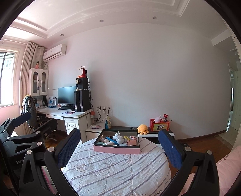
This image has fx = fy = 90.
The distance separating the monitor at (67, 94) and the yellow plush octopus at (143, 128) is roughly 5.2 ft.
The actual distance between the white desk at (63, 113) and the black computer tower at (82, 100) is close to 1.4 ft.
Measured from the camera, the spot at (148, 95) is 5.3 ft away.
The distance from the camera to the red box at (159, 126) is 4.7 ft.
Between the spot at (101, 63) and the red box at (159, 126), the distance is 5.2 ft.
